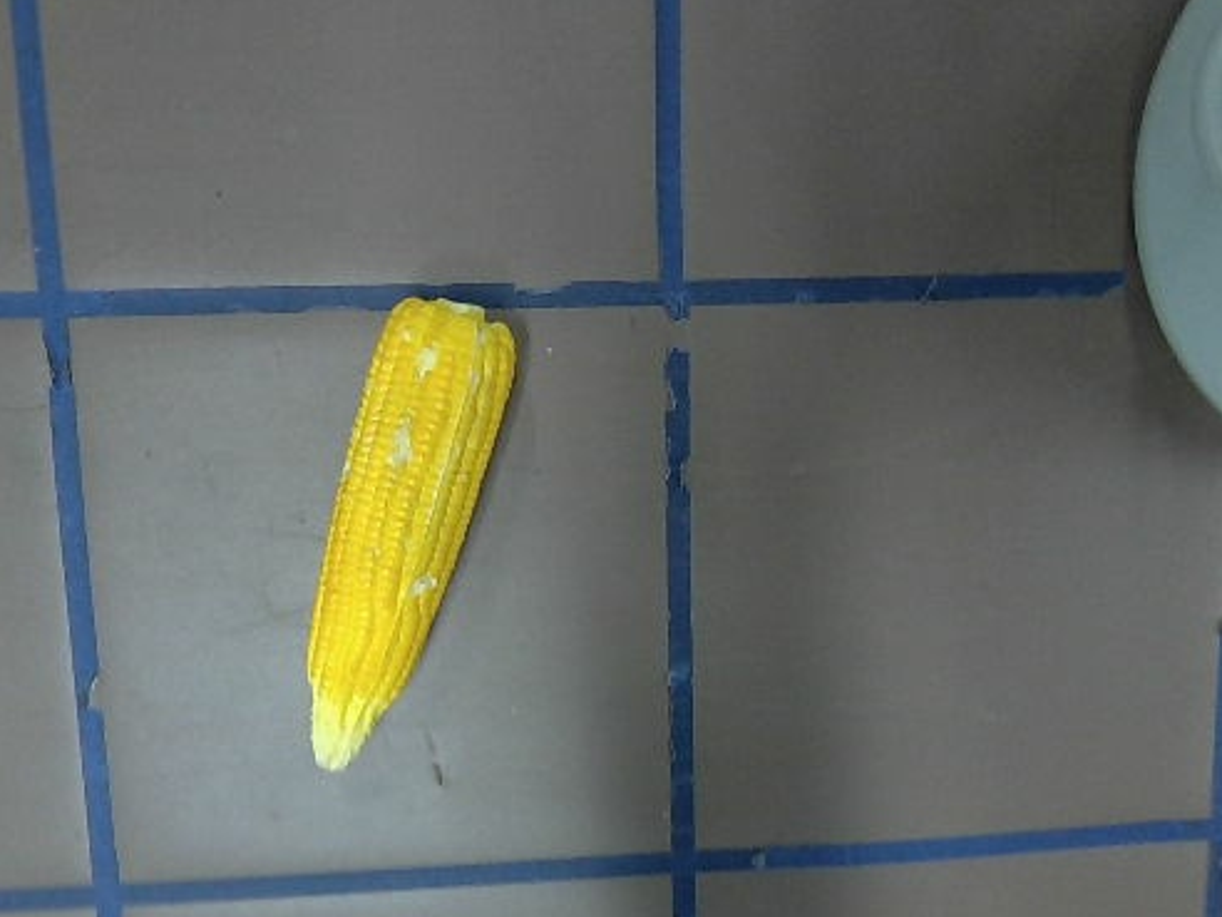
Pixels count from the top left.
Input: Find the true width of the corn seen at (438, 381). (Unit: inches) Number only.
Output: 1.8
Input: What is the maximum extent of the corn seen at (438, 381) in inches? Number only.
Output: 7.0
